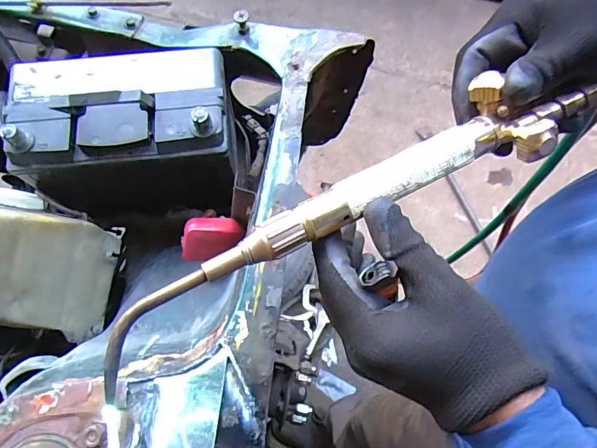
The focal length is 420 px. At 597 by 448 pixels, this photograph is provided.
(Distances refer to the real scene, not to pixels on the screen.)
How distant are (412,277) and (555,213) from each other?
17.1 centimetres

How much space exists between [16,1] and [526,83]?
0.552 m

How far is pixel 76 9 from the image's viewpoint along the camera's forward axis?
1.568 ft

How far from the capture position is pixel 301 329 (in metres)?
1.268

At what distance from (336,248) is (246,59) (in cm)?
29.9

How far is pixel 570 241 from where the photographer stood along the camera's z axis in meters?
0.310

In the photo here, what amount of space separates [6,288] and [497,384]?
442mm

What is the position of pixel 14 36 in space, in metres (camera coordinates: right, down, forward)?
(-0.386, -0.256, 0.551)

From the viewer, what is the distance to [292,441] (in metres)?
1.153

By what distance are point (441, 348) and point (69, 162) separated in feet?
1.273

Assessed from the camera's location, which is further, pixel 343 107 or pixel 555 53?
pixel 343 107

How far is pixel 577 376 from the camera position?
286mm

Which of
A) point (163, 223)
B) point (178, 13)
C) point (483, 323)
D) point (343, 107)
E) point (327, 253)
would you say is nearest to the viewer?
point (483, 323)

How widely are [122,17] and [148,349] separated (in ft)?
1.255

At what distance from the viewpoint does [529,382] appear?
242 mm

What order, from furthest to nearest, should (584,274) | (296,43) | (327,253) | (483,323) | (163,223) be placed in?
(163,223)
(296,43)
(584,274)
(327,253)
(483,323)

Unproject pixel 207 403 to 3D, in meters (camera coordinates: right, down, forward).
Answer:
(-0.069, 0.135, 0.315)

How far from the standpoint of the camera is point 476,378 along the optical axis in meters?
0.239

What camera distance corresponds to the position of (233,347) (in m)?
0.326

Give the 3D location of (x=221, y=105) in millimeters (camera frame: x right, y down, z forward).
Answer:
(-82, -125, 440)

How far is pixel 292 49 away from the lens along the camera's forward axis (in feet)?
1.498

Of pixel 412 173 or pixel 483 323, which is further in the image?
pixel 412 173
